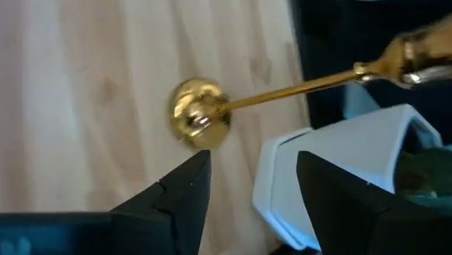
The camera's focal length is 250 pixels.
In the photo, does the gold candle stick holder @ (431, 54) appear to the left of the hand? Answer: No
